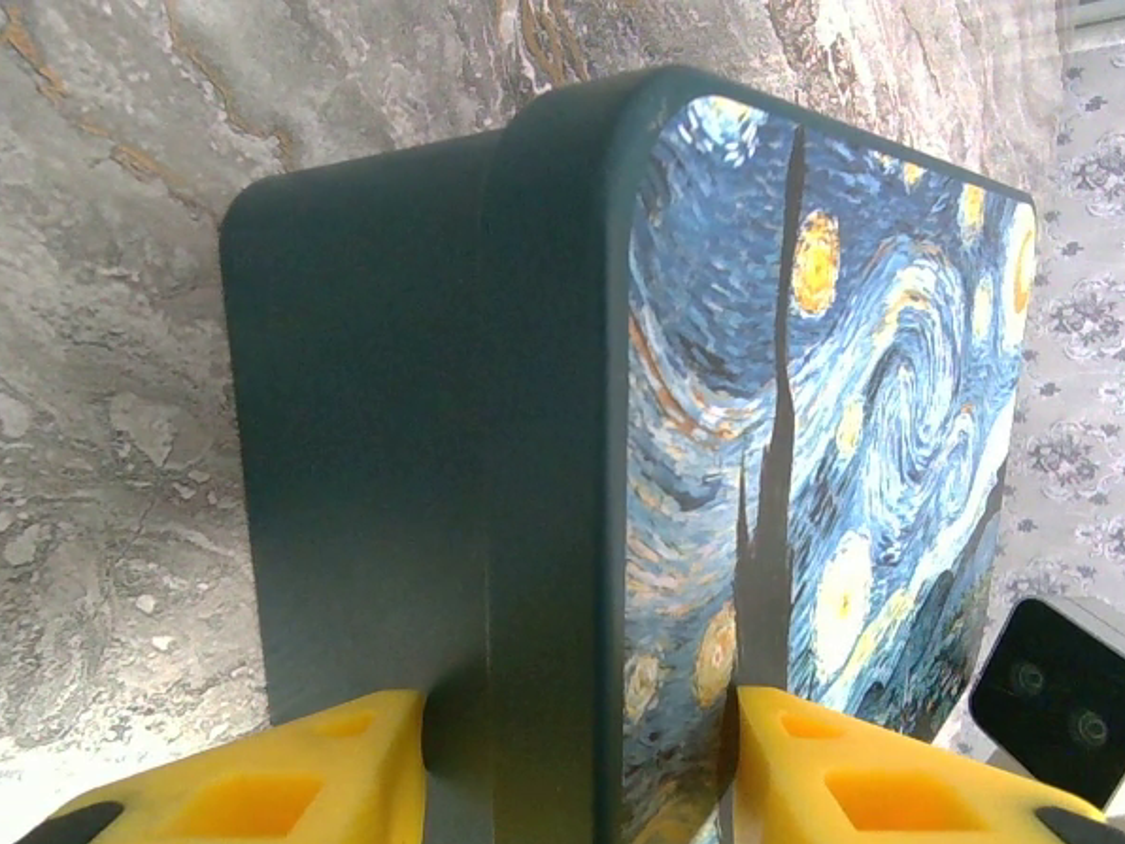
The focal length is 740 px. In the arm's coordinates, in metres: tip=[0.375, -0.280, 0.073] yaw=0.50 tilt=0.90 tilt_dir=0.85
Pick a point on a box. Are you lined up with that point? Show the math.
Box: pixel (837, 376)
Where the gripper would land if it went straight down: (572, 733)
Offset right in the image ~ 0.032 m
Offset up in the image ~ 0.043 m
Image right, in the arm's axes = (cos(yaw), sin(yaw)) = (cos(0.50), sin(0.50)) = (0.878, 0.479)
Image up, in the arm's axes = (-sin(yaw), cos(yaw)) = (-0.479, 0.878)
Move = offset right * image right + offset up * image up = 0.032 * (0.878, 0.479) + 0.043 * (-0.479, 0.878) = (0.007, 0.053) m
Goal = tip + move = (0.375, -0.280) + (0.007, 0.053) = (0.382, -0.227) m
Length of the move = sqrt(0.007**2 + 0.053**2) = 0.053 m
Lined up (within 0.02 m)? 0.053 >= 0.02, so no
